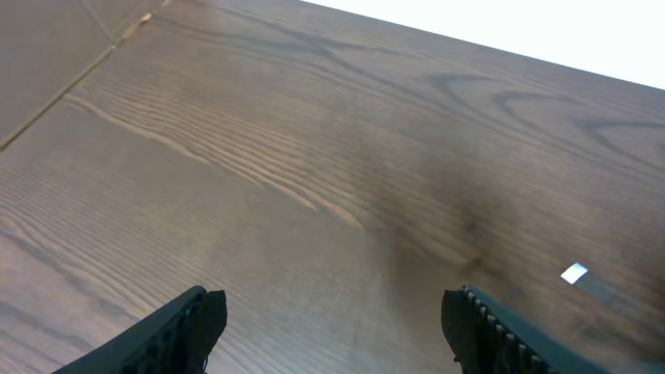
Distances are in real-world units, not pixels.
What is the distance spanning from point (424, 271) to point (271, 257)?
0.547ft

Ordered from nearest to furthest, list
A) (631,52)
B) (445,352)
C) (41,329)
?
(445,352) → (41,329) → (631,52)

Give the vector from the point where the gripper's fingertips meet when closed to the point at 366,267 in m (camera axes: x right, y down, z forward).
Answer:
(0.034, 0.052, 0.268)

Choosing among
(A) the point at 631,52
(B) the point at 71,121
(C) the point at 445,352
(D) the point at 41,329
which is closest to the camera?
(C) the point at 445,352

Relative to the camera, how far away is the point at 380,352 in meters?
0.324

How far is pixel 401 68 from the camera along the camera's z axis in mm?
502

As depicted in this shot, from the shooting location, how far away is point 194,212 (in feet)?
1.343

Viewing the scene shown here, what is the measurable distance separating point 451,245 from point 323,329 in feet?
0.533

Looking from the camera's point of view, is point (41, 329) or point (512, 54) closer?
point (41, 329)

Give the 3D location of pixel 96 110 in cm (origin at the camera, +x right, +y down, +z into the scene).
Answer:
(-36.0, -11.6, 50.3)

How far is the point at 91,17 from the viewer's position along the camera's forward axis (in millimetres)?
523

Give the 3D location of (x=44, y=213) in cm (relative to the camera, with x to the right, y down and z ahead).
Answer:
(-37.0, 3.3, 42.4)

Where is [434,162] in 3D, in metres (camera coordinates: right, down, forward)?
(0.124, -0.031, 0.420)

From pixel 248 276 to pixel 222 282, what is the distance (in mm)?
29

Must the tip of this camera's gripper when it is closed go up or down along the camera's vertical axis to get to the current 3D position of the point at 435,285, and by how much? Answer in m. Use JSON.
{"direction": "down", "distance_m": 0.068}

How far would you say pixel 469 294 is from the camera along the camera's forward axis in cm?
9.0

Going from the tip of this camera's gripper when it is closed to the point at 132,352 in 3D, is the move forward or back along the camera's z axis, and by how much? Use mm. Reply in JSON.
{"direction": "back", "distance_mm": 34}

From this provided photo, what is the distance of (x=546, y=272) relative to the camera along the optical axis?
0.348 metres

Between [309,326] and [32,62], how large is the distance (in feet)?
1.765

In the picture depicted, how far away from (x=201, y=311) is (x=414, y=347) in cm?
28.5

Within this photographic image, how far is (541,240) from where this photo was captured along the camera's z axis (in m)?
0.365

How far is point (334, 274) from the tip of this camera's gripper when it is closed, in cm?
27.4

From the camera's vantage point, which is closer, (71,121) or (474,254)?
(474,254)

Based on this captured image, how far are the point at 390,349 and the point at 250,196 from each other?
0.759 ft

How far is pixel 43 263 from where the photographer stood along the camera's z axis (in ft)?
1.286

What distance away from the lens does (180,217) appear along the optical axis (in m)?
0.407

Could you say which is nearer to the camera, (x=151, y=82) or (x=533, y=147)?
(x=533, y=147)
